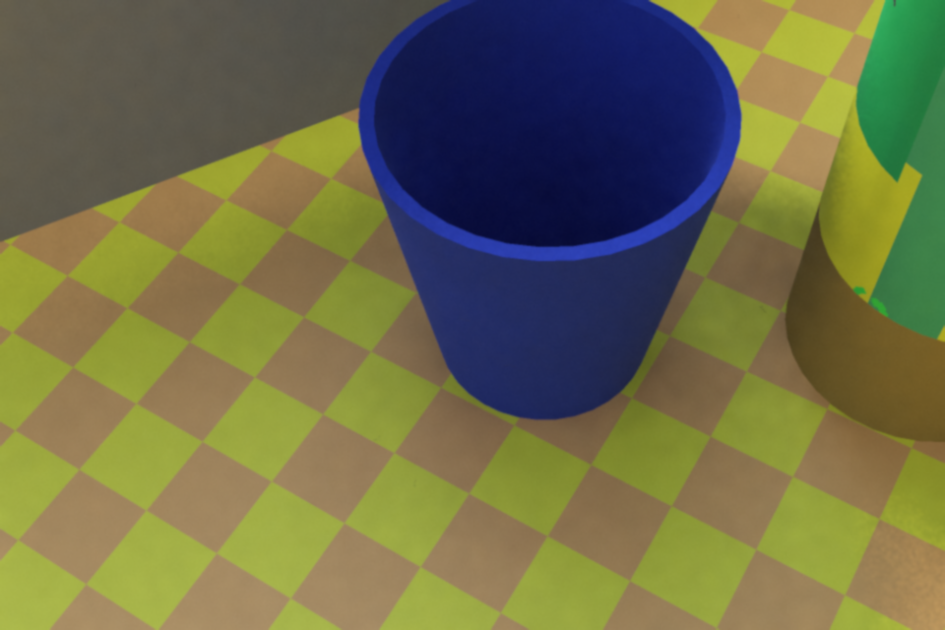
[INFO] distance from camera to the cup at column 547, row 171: 0.281 metres
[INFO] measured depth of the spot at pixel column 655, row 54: 0.245 metres
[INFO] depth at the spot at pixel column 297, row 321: 0.294 metres
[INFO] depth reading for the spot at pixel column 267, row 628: 0.250 metres
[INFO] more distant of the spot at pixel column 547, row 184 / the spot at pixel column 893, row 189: the spot at pixel column 547, row 184
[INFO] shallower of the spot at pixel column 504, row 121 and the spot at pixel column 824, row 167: the spot at pixel column 504, row 121
